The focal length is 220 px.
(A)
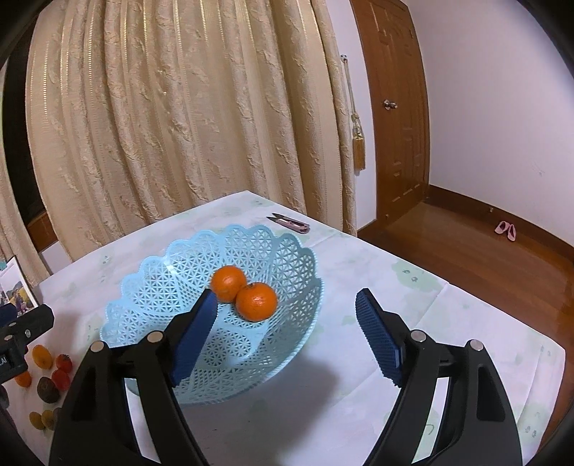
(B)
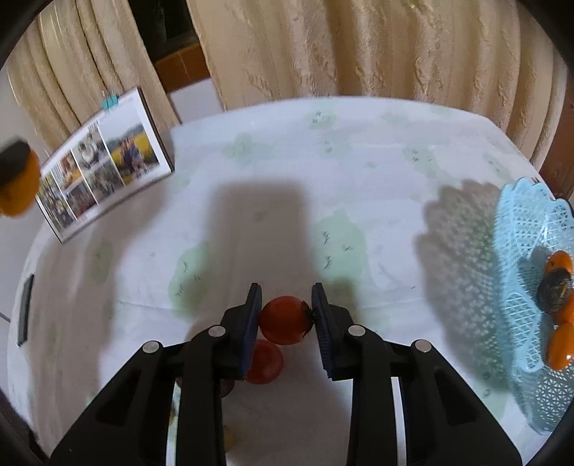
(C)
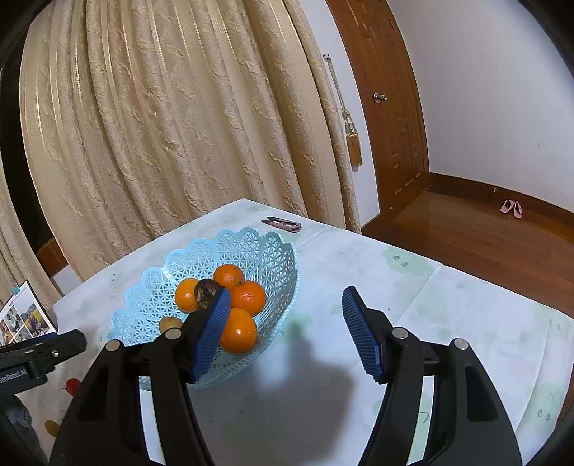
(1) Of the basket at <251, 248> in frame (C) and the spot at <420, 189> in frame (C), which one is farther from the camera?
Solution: The spot at <420, 189> in frame (C) lies farther out.
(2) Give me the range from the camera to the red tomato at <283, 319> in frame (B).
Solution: The depth is 4.0 inches.
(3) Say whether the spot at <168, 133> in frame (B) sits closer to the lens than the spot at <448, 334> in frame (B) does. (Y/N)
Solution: N
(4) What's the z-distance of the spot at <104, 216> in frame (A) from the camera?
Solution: 18.6 inches, roughly.
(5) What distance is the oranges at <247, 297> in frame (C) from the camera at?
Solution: Close to 7.8 inches.
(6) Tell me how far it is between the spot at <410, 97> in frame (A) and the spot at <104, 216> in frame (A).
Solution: roughly 81.6 inches
